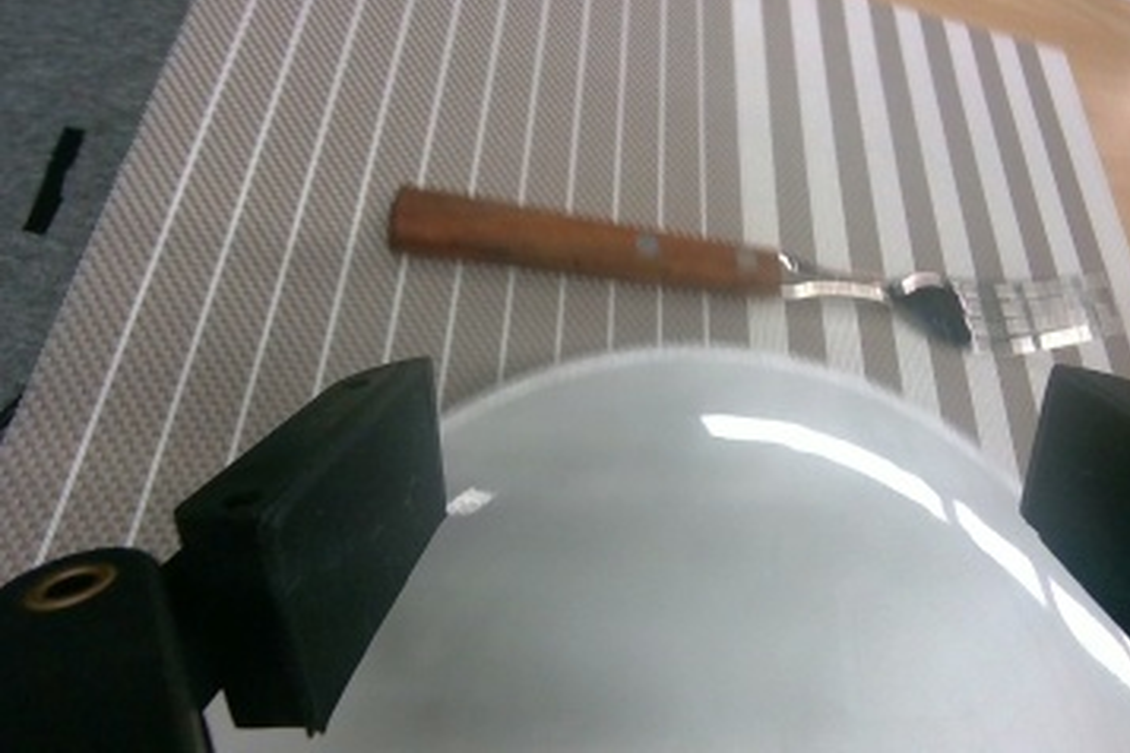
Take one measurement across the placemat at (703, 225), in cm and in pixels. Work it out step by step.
Real size: about 31.8 cm
Opposite edges: (67, 291), (1106, 184)
Apparent size = sqrt((1106 - 67)^2 + (291 - 184)^2) = 1044 px
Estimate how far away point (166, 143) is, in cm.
16.2
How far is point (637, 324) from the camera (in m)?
0.177
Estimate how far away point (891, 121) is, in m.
0.238
